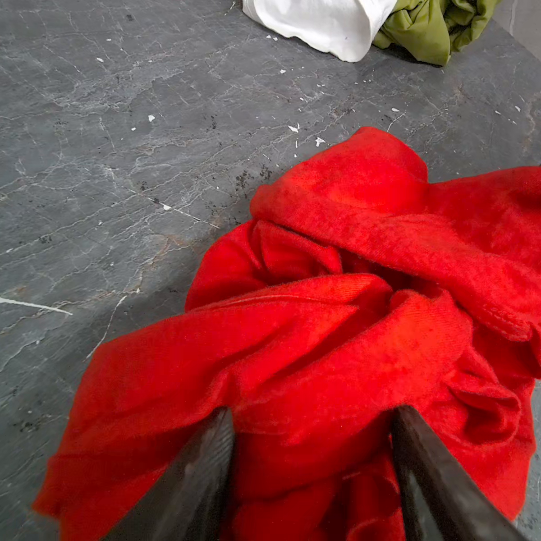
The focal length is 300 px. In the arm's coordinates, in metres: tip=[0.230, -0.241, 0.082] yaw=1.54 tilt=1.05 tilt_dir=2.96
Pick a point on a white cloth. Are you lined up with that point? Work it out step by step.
White cloth: pixel (335, 25)
Where the gripper would land if lowered straight down: (310, 434)
Error right in the picture ≈ 0.038 m
Error up in the picture ≈ 0.365 m
Picture right, in the arm's axes = (cos(yaw), sin(yaw)) = (cos(1.54), sin(1.54)) = (0.031, 1.000)
Picture up, in the arm's axes = (-sin(yaw), cos(yaw)) = (-1.000, 0.031)
Move = error right * picture right + error up * picture up = 0.038 * (0.031, 1.000) + 0.365 * (-1.000, 0.031) = (-0.364, 0.049) m
Goal = tip + move = (0.230, -0.241) + (-0.364, 0.049) = (-0.134, -0.192) m
Distance to move = sqrt((-0.364)^2 + 0.049^2) = 0.367 m
Lined up (within 0.02 m)? 0.367 >= 0.02, so no
